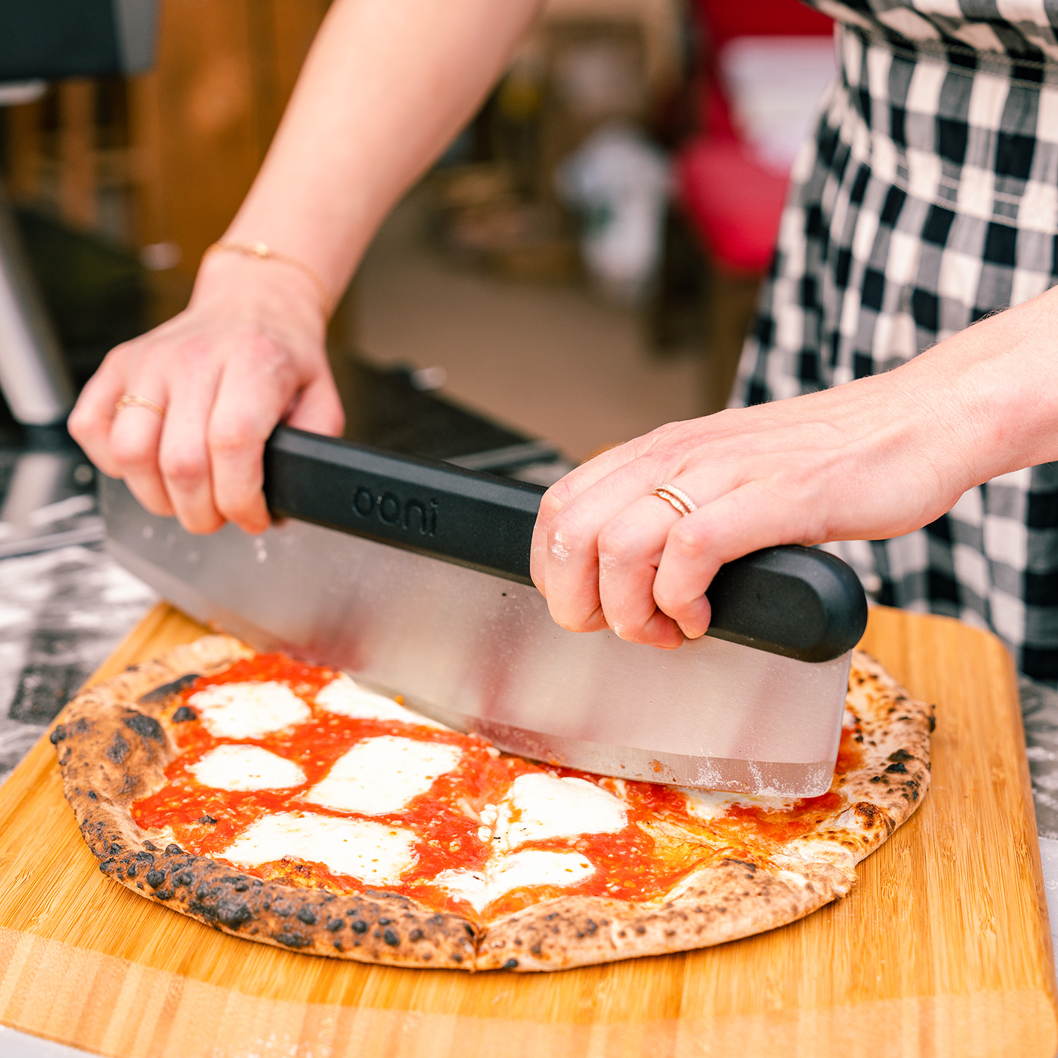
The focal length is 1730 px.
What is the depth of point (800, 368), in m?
0.876
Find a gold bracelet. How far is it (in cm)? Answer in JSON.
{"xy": [283, 259], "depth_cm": 76.1}
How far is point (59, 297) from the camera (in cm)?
110.5
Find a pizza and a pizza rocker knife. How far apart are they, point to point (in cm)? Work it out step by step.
Pizza: pixel (444, 819), depth ≈ 62.6 cm
Pizza rocker knife: pixel (492, 628), depth ≈ 65.4 cm
Offset in the image plane ≈ 6.9 cm
Depth offset = 65.4 - 62.6 = 2.8 cm
Straight-line distance = sqrt(offset in the image plane^2 + depth offset^2) = sqrt(6.9^2 + 2.8^2) = 7.4 cm
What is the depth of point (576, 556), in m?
0.557
